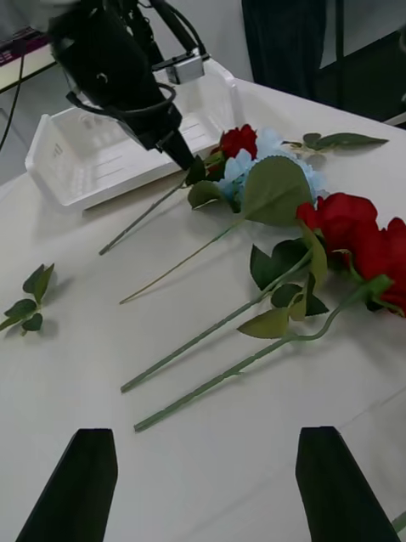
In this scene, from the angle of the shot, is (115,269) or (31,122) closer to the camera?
(115,269)

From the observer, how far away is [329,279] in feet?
1.182

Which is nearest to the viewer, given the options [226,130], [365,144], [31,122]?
[365,144]

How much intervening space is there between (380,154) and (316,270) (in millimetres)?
273

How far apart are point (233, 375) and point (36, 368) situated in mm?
244

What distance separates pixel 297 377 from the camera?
0.300 metres

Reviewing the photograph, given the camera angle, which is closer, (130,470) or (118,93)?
(130,470)

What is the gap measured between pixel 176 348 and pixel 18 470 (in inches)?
7.51

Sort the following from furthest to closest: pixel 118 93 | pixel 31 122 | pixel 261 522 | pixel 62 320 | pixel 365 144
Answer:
pixel 31 122, pixel 365 144, pixel 62 320, pixel 118 93, pixel 261 522

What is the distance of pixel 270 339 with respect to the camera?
0.333m

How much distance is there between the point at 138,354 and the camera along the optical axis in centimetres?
36.8

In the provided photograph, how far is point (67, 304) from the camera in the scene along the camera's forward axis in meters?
0.460

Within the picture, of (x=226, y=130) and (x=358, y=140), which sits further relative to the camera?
(x=226, y=130)

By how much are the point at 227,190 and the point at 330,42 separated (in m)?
2.300

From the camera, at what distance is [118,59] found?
0.366 metres

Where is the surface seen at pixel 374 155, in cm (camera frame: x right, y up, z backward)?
(24.7, 16.6, -48.1)

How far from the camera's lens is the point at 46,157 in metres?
0.598

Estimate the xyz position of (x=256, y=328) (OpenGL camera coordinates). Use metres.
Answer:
(0.056, -0.059, -0.345)

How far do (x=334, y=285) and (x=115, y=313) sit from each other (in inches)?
10.27

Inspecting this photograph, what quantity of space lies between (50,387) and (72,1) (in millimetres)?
399

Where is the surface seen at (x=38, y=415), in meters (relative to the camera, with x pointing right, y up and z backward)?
(-0.176, -0.155, -0.352)

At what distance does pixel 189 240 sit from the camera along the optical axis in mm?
472

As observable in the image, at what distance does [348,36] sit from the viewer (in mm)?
2340
